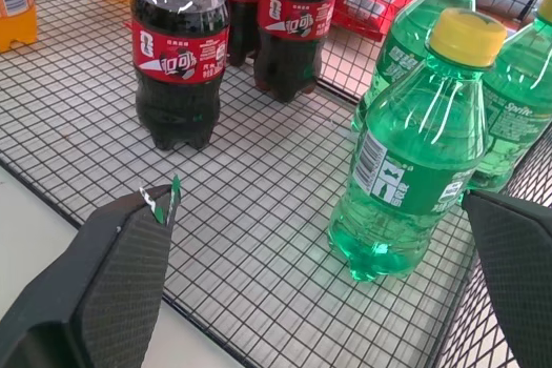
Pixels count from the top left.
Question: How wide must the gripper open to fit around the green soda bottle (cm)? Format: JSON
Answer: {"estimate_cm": 5.8}

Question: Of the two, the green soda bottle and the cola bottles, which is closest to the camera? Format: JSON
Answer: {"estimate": "green soda bottle"}

